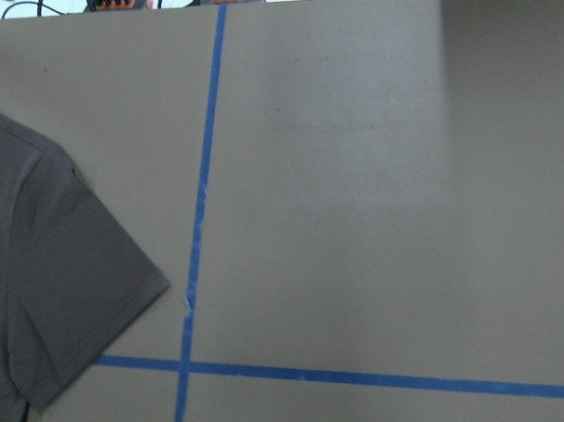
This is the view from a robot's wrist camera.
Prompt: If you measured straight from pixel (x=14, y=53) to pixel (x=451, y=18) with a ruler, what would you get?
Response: I'd say 20.6 in.

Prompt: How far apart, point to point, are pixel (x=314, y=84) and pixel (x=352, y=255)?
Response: Approximately 7.5 in.

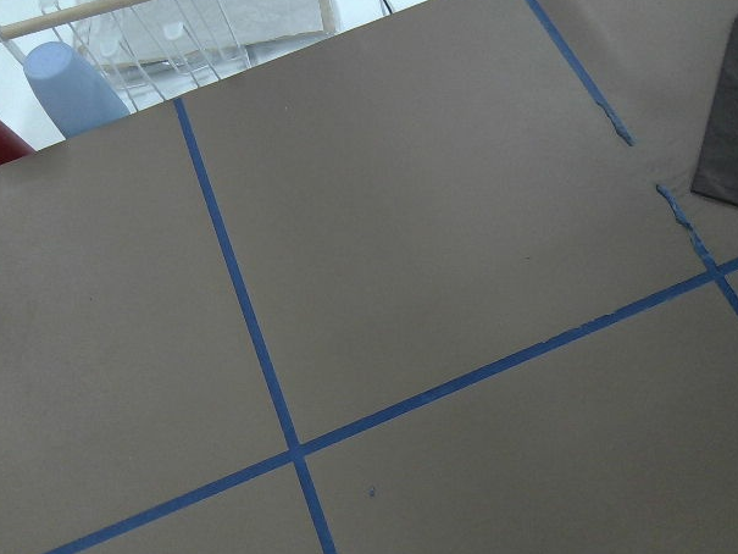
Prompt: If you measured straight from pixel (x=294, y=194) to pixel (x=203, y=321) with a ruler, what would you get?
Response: I'd say 6.0 in.

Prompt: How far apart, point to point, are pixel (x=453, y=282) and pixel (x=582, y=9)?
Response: Approximately 13.6 in.

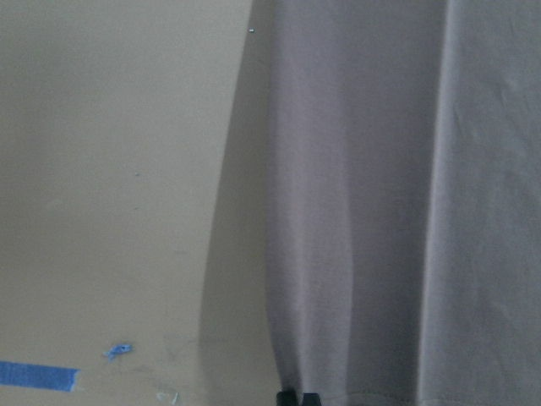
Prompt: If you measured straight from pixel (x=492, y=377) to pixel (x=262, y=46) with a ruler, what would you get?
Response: I'd say 8.4 in.

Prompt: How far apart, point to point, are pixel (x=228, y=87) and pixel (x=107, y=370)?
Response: Approximately 5.9 in.

